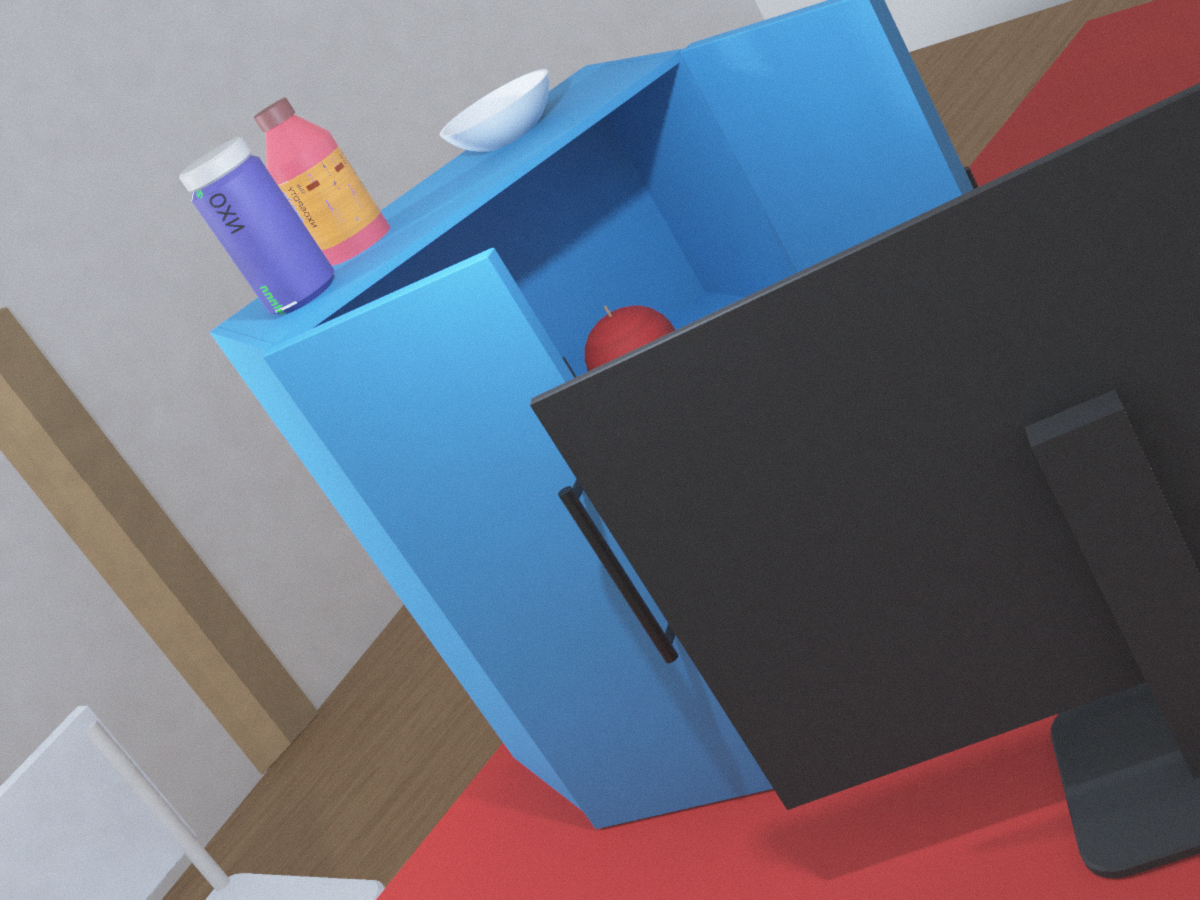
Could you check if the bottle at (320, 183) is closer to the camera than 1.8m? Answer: yes
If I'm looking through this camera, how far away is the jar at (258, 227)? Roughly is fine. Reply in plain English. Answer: Somewhere near 1.2m.
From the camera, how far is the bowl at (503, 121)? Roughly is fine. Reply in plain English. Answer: About 1.3m from the camera.
